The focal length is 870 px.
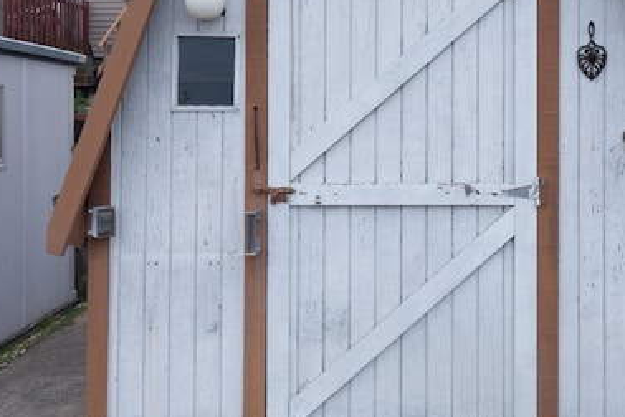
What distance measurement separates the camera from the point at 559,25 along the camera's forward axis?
3.83 meters

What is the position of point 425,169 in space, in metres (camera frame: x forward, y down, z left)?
(3.91, -0.18, -0.51)

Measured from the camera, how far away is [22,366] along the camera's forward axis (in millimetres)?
6353

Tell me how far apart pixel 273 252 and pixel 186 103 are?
78cm

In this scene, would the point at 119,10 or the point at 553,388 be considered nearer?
the point at 553,388

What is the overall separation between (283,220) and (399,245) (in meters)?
0.54

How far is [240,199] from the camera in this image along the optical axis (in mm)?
3989

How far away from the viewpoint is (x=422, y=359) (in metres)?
3.93

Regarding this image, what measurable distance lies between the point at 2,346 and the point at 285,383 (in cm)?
361

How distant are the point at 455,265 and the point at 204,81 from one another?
1403 millimetres

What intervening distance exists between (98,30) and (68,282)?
539 cm

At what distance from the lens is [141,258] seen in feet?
13.2

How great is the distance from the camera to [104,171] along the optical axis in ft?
13.1

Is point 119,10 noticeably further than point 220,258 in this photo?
Yes

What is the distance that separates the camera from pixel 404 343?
3930 mm

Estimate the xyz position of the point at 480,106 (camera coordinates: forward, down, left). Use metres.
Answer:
(3.88, -0.46, -0.76)

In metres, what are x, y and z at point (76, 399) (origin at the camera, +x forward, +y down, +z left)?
(5.51, 1.17, 1.43)

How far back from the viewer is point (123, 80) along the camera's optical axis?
3777 millimetres

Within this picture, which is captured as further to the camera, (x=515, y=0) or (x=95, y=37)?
(x=95, y=37)

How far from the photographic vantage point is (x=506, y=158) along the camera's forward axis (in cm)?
387

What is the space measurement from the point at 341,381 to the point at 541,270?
1034 mm
